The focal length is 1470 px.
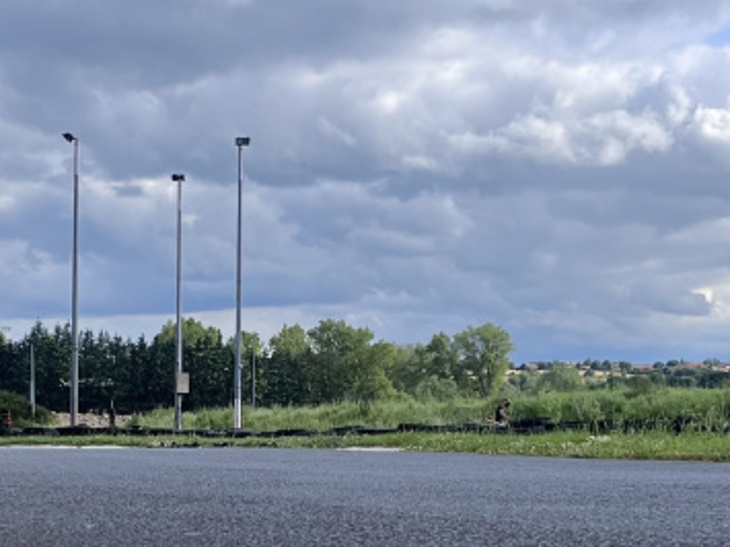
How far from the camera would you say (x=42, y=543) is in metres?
5.40

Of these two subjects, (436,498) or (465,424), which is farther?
(465,424)

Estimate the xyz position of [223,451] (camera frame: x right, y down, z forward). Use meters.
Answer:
(-2.14, 2.68, 22.04)

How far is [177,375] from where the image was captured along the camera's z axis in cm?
4906

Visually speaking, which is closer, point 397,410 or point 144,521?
point 144,521

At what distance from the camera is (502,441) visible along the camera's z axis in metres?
21.5

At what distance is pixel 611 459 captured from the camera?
57.6 ft

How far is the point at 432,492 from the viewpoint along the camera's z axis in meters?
9.33

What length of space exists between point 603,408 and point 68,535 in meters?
34.7

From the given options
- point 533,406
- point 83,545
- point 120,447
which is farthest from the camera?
point 533,406

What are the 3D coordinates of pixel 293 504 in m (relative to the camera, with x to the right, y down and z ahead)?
(-0.39, 1.23, 7.85)

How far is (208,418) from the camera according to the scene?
57.5 metres

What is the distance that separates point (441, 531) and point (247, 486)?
386 cm

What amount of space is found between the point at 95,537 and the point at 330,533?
0.99 meters

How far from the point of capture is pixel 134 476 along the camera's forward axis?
11.5m

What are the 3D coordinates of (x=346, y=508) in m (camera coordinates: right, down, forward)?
(-0.10, 1.21, 7.56)

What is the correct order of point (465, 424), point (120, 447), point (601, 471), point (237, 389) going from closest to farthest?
1. point (601, 471)
2. point (120, 447)
3. point (465, 424)
4. point (237, 389)

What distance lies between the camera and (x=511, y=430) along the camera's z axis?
26.2m

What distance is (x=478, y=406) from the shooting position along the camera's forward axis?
46800 mm

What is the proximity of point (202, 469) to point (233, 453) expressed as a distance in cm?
770

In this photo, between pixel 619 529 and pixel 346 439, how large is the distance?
19579mm

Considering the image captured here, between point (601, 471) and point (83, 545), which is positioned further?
point (601, 471)

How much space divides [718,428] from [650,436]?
3289 millimetres
